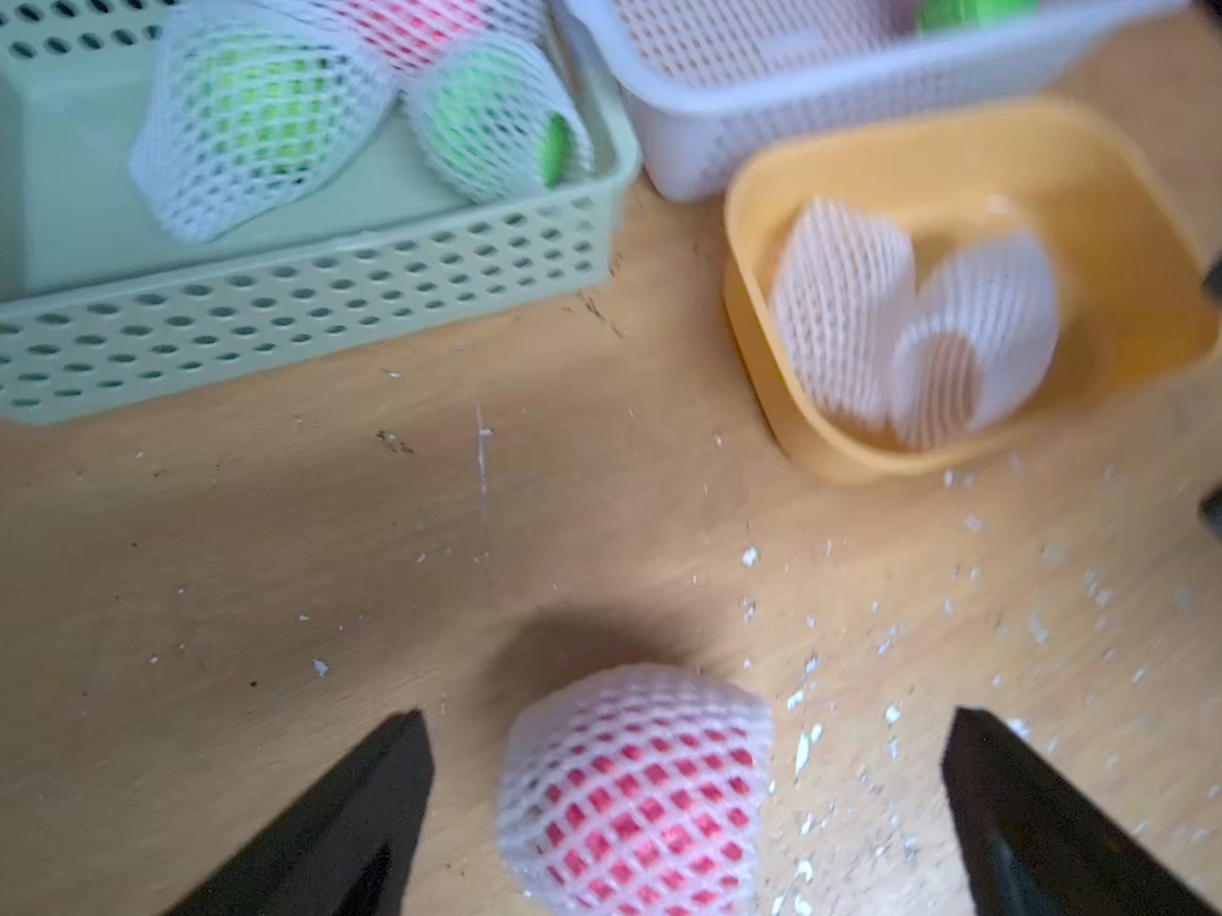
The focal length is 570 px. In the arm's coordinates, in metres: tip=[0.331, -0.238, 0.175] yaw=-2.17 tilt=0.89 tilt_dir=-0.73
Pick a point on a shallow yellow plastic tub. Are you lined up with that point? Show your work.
Shallow yellow plastic tub: pixel (970, 174)
Where the gripper would land if it went straight down: (631, 714)
Error right in the picture: about 0.195 m
Error up in the picture: about 0.264 m
Picture right, in the arm's axes = (cos(yaw), sin(yaw)) = (cos(-2.17), sin(-2.17)) = (-0.564, -0.826)
Picture up, in the arm's axes = (-sin(yaw), cos(yaw)) = (0.826, -0.564)
Move = error right * picture right + error up * picture up = 0.195 * (-0.564, -0.826) + 0.264 * (0.826, -0.564) = (0.108, -0.310) m
Goal = tip + move = (0.331, -0.238) + (0.108, -0.310) = (0.439, -0.548) m
Distance to move = sqrt(0.108^2 + (-0.310)^2) = 0.328 m
Lined up (within 0.02 m)? 0.328 >= 0.02, so no
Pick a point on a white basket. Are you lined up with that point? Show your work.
White basket: pixel (754, 44)
Where the gripper would land if it went straight down: (631, 714)
Error right in the picture: about 0.079 m
Error up in the picture: about 0.376 m
Picture right, in the arm's axes = (cos(yaw), sin(yaw)) = (cos(-2.17), sin(-2.17)) = (-0.564, -0.826)
Picture up, in the arm's axes = (-sin(yaw), cos(yaw)) = (0.826, -0.564)
Move = error right * picture right + error up * picture up = 0.079 * (-0.564, -0.826) + 0.376 * (0.826, -0.564) = (0.266, -0.277) m
Goal = tip + move = (0.331, -0.238) + (0.266, -0.277) = (0.597, -0.515) m
Distance to move = sqrt(0.266^2 + (-0.277)^2) = 0.384 m
Lined up (within 0.02 m)? 0.384 >= 0.02, so no
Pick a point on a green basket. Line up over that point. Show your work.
Green basket: pixel (38, 309)
Where the gripper would land if it went straight down: (631, 714)
Error right in the picture: about -0.204 m
Error up in the picture: about 0.119 m
Picture right, in the arm's axes = (cos(yaw), sin(yaw)) = (cos(-2.17), sin(-2.17)) = (-0.564, -0.826)
Picture up, in the arm's axes = (-sin(yaw), cos(yaw)) = (0.826, -0.564)
Move = error right * picture right + error up * picture up = -0.204 * (-0.564, -0.826) + 0.119 * (0.826, -0.564) = (0.213, 0.101) m
Goal = tip + move = (0.331, -0.238) + (0.213, 0.101) = (0.544, -0.137) m
Distance to move = sqrt(0.213^2 + 0.101^2) = 0.236 m
Lined up to begin with (within 0.02 m)? 0.236 >= 0.02, so no
